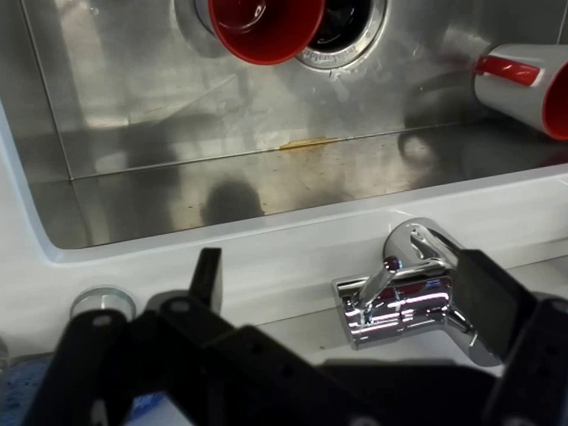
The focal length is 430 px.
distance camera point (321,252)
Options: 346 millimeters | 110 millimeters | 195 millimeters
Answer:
346 millimeters
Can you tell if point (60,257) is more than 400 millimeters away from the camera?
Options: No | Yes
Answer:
No
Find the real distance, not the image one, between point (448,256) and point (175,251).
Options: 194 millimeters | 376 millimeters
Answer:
194 millimeters
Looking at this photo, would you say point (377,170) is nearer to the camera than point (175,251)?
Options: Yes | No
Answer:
No
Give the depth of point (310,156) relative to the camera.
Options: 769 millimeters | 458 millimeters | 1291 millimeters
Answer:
458 millimeters
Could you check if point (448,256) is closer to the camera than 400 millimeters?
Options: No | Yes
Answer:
Yes
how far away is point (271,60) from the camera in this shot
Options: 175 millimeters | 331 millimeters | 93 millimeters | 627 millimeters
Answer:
331 millimeters
